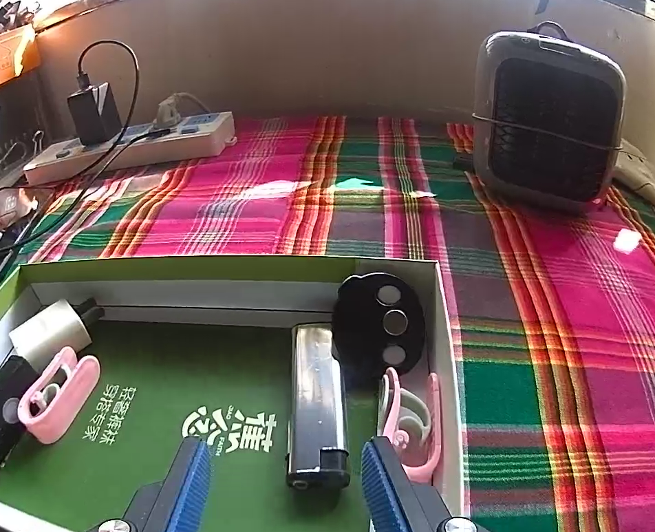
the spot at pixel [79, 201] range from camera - 35.4 cm
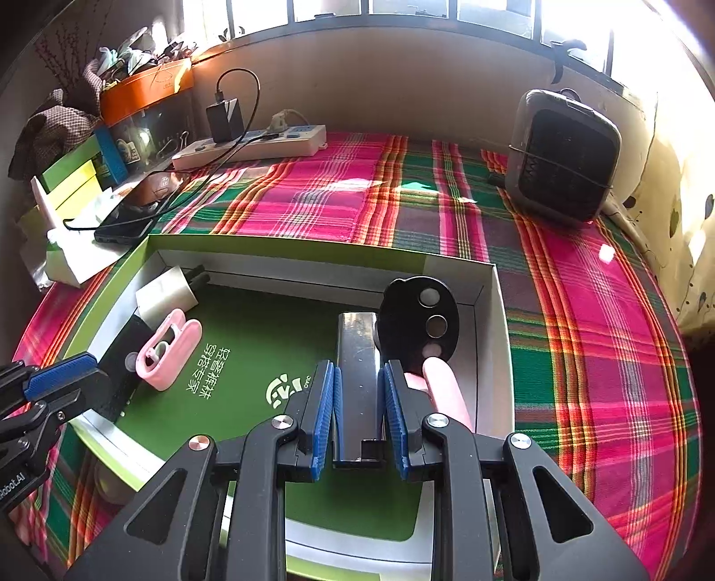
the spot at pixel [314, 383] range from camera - 10.2 cm
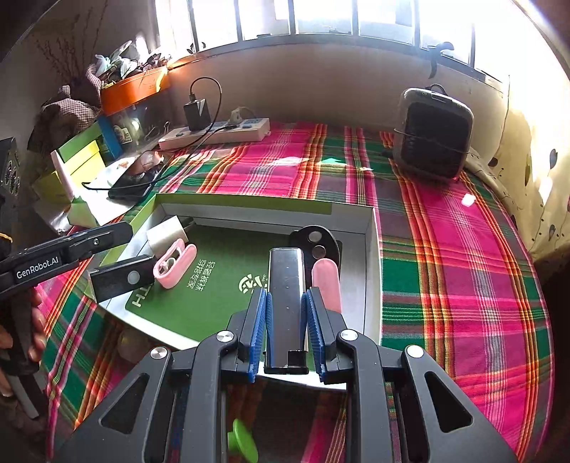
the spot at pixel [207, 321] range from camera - 15.5 cm
